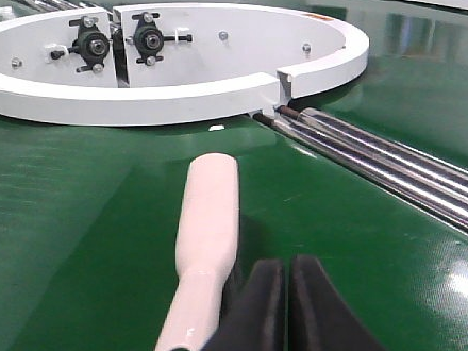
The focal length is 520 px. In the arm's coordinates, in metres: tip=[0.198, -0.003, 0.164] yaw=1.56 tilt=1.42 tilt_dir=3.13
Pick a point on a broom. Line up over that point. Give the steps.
Broom: pixel (210, 215)
Spot straight below the gripper: below the image
Gap right in the image ≈ -0.042 m
Gap up in the image ≈ 0.187 m
Image right, in the arm's axes = (cos(yaw), sin(yaw)) = (cos(1.56), sin(1.56)) = (0.011, 1.000)
Image up, in the arm's axes = (-sin(yaw), cos(yaw)) = (-1.000, 0.011)
Move = gap right * image right + gap up * image up = -0.042 * (0.011, 1.000) + 0.187 * (-1.000, 0.011) = (-0.187, -0.040) m
Target = tip + move = (0.198, -0.003) + (-0.187, -0.040) = (0.011, -0.043) m
Length of the move = sqrt((-0.187)^2 + (-0.040)^2) = 0.191 m
Lined up before moving (within 0.02 m)? 0.191 >= 0.02, so no
